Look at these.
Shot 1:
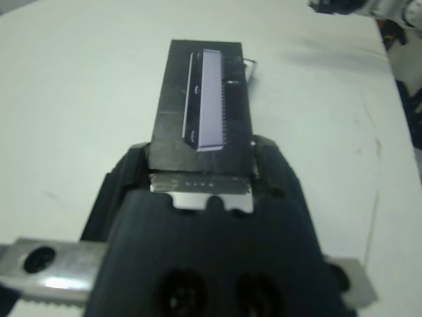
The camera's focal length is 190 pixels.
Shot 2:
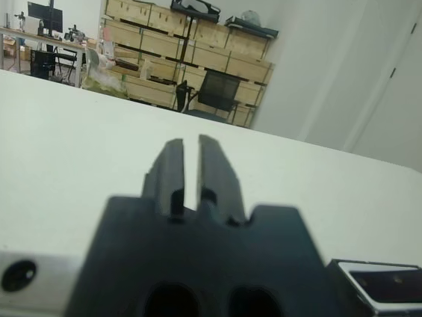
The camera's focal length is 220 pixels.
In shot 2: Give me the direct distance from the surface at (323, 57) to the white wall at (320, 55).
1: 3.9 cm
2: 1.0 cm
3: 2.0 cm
1
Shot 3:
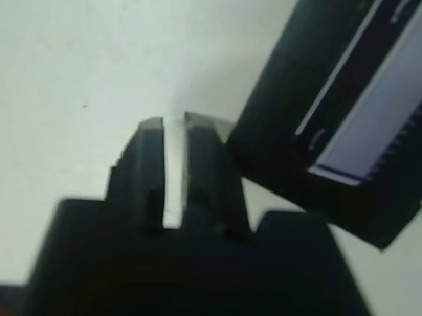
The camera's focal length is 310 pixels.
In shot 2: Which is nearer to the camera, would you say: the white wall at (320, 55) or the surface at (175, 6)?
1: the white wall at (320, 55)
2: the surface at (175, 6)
2
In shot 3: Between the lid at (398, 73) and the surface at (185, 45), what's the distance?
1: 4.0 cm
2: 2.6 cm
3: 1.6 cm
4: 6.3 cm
4
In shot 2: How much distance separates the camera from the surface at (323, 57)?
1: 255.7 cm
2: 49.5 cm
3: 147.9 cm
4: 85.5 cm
1
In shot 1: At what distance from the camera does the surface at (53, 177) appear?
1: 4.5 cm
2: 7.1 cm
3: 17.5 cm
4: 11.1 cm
3
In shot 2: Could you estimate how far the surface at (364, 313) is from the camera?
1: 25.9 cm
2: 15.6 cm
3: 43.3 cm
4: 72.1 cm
2
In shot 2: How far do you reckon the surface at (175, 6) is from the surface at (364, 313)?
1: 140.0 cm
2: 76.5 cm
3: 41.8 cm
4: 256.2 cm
4
